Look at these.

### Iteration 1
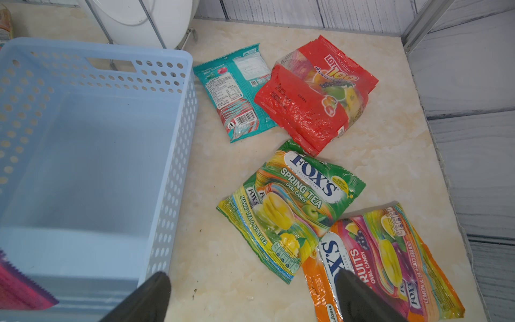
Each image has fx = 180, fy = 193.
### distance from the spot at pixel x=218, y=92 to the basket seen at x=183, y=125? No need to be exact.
4 inches.

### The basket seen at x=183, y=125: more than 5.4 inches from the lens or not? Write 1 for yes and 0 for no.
1

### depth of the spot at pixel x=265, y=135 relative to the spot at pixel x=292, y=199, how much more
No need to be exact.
2 inches.


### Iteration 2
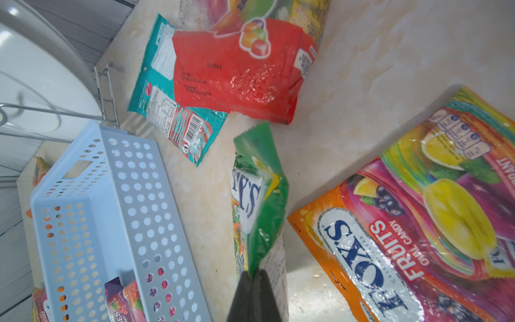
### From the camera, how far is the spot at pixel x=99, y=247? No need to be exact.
14 inches.

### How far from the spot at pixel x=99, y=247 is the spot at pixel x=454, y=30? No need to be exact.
22 inches.

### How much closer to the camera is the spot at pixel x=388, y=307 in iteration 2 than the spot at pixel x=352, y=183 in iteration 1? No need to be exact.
5 inches.


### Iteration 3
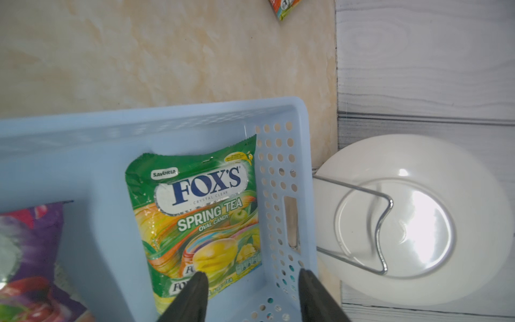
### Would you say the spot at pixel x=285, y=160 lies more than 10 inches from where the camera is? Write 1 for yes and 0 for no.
0

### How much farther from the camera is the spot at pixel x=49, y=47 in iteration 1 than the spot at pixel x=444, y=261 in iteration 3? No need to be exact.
3 inches.

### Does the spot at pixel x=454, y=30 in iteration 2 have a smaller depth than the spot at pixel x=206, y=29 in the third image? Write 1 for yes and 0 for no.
1

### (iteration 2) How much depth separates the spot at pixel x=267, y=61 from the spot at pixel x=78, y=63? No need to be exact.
4 inches.

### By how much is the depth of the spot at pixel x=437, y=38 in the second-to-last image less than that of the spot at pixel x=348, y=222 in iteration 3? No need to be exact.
3 inches.

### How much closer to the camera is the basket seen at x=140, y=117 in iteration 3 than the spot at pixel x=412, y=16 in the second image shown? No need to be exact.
2 inches.

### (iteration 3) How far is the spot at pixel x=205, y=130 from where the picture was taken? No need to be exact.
7 inches.

